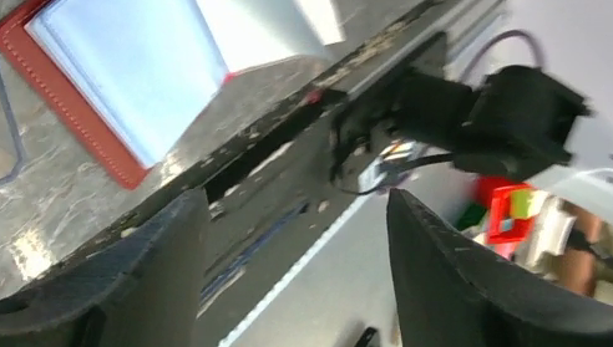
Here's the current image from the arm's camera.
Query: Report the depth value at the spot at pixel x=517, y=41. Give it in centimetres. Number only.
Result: 72.0
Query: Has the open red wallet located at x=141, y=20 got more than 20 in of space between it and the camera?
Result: no
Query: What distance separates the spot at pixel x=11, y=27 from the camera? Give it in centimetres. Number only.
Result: 20.0
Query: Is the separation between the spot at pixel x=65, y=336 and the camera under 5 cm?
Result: no
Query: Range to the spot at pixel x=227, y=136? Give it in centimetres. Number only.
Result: 32.8
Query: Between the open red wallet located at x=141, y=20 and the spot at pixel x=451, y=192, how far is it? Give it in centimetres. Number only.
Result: 59.0
